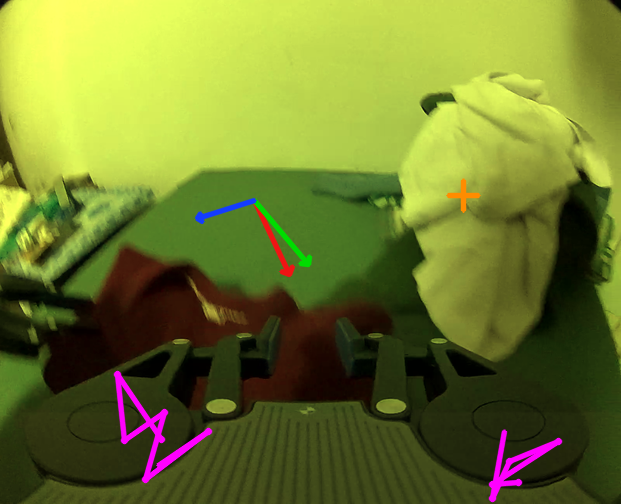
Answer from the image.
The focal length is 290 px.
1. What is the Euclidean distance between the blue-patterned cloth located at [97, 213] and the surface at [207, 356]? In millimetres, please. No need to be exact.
About 759 mm.
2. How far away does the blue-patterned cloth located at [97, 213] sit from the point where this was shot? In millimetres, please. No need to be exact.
About 610 mm.
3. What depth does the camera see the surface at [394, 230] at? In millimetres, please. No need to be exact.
About 369 mm.
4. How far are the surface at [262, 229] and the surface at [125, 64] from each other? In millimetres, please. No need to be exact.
About 637 mm.
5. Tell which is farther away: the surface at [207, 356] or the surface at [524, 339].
The surface at [524, 339].
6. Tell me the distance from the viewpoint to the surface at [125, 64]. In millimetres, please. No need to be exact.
About 530 mm.
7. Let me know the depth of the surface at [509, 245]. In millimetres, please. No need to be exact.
About 221 mm.
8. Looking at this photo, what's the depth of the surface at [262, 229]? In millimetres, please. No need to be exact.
About 424 mm.
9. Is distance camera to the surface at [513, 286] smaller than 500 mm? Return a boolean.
True
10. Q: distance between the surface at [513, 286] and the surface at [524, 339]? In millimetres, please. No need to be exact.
About 57 mm.
